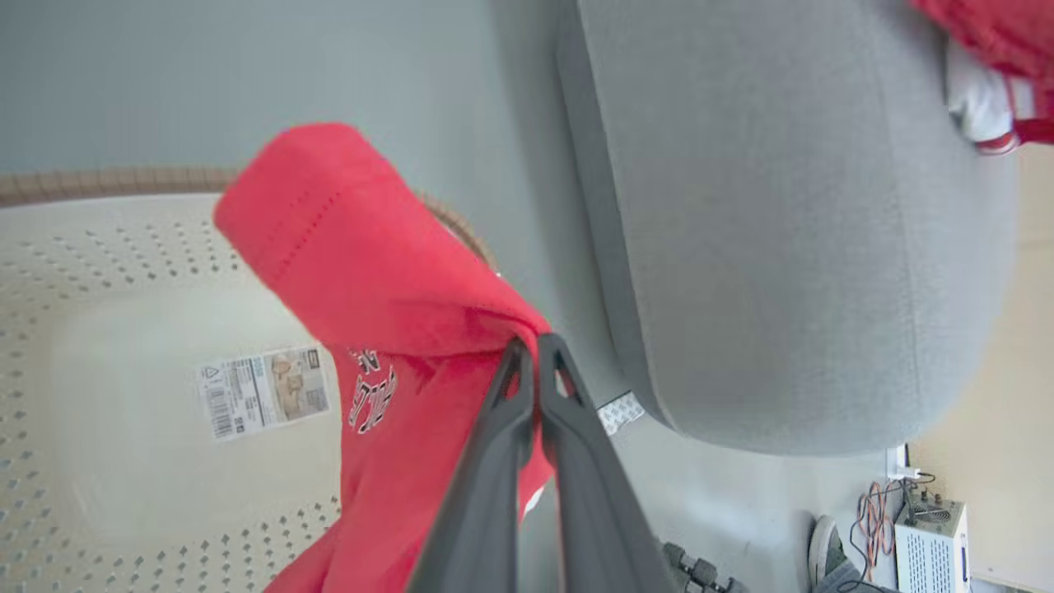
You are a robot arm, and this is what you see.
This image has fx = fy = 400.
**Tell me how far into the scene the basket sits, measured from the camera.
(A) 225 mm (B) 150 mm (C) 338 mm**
(A)

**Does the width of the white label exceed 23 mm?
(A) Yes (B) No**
(A)

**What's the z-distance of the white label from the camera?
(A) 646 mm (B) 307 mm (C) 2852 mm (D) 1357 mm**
(B)

